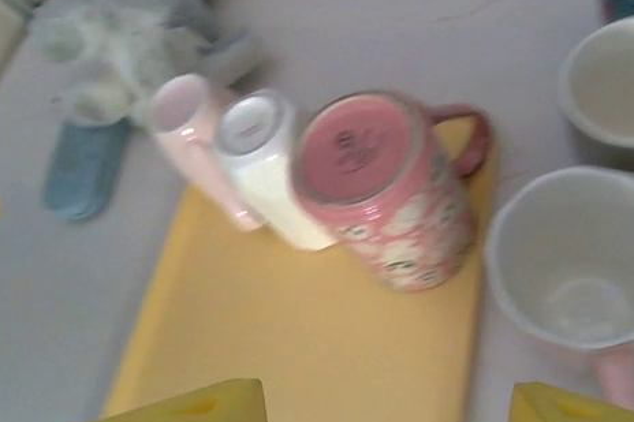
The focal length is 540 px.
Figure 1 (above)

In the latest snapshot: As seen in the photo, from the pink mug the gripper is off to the right.
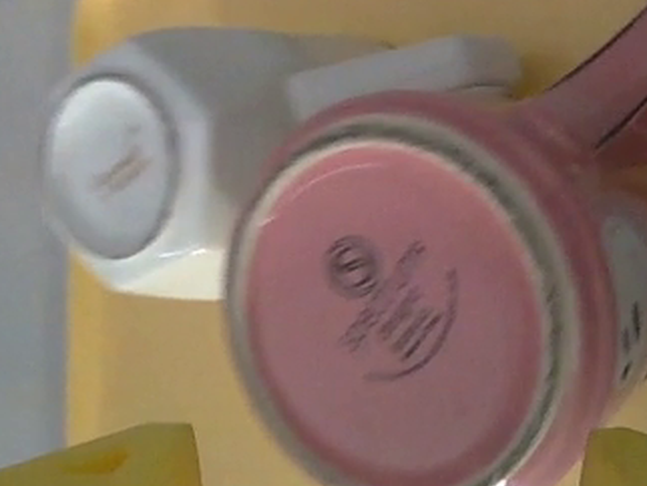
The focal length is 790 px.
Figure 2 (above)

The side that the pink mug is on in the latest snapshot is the right.
